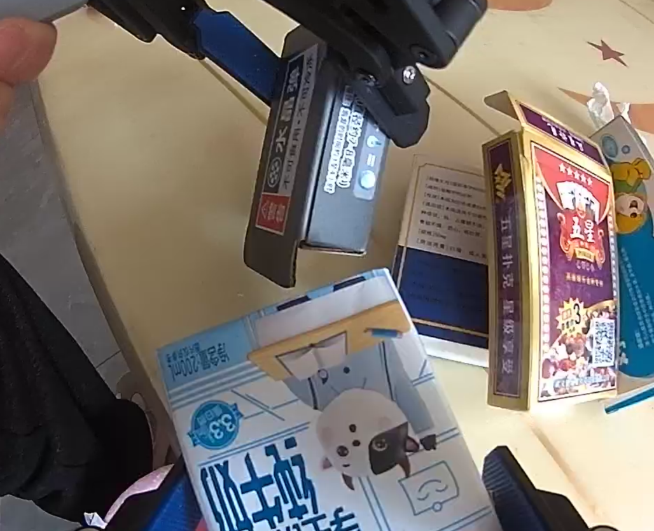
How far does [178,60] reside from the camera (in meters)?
0.281

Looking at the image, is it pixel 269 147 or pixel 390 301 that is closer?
pixel 390 301

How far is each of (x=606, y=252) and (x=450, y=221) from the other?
0.209 feet

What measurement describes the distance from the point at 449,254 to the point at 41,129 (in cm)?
32.4

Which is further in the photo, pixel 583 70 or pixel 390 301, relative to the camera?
pixel 583 70

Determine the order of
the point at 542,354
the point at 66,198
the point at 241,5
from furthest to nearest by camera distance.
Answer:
the point at 241,5, the point at 66,198, the point at 542,354

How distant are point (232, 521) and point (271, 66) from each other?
0.527 feet

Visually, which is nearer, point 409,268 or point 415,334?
point 415,334

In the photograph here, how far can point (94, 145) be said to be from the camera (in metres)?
0.245

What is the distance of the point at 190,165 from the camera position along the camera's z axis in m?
0.226

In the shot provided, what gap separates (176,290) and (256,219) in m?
0.062

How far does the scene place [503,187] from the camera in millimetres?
130

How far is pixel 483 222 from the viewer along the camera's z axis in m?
0.170

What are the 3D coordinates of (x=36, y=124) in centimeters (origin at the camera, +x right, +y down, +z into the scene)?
(-87.5, -47.1, 104.3)

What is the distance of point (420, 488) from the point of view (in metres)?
0.083

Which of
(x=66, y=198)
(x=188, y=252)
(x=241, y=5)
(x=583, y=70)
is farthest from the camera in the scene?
(x=241, y=5)

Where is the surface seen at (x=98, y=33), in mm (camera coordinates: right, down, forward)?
(-219, -236, 332)

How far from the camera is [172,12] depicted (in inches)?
5.15

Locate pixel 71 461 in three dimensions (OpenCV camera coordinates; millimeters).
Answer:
(-258, 181, 338)

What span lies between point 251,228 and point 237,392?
0.075 meters

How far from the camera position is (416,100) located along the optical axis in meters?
0.122

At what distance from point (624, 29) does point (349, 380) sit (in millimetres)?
456

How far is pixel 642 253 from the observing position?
0.136 m
